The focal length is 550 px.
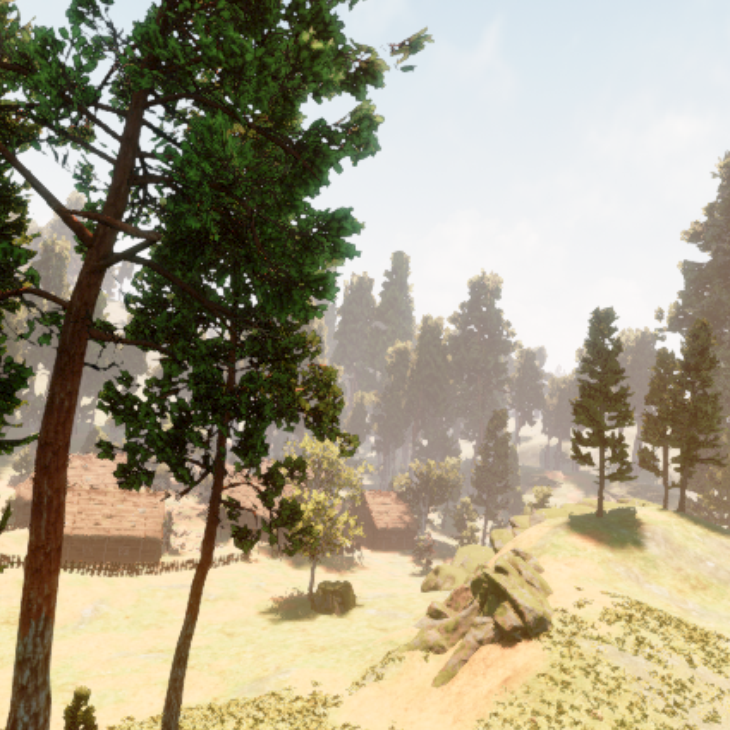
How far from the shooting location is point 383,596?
52.9m

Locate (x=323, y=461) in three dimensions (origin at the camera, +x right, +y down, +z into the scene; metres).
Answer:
(-6.31, 13.40, 78.83)

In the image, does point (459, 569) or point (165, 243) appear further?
point (459, 569)

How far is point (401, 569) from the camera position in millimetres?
76347

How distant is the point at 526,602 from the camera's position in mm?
31291

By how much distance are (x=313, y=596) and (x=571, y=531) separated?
2303 centimetres

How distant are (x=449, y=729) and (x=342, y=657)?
41.0ft

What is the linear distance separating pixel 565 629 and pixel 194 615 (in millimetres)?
18971

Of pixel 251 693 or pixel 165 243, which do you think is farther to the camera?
pixel 251 693

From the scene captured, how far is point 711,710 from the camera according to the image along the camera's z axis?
2595 centimetres

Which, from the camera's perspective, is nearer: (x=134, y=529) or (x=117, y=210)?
(x=117, y=210)

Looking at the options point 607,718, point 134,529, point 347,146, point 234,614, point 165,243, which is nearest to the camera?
point 347,146

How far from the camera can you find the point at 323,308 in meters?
15.6

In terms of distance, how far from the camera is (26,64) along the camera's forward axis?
14122 mm

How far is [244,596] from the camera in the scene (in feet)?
178

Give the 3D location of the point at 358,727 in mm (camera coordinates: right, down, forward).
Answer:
(-576, 18663, 29891)

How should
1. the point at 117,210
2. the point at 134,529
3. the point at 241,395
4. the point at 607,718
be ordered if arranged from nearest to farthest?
1. the point at 117,210
2. the point at 241,395
3. the point at 607,718
4. the point at 134,529

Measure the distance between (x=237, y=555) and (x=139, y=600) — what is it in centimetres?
1644

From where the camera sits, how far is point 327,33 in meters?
16.1

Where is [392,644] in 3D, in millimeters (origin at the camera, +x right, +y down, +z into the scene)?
(1571, 18669, 38621)

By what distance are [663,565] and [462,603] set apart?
1365 cm

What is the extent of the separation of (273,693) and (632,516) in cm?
2977

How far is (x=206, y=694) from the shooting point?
34.8 m
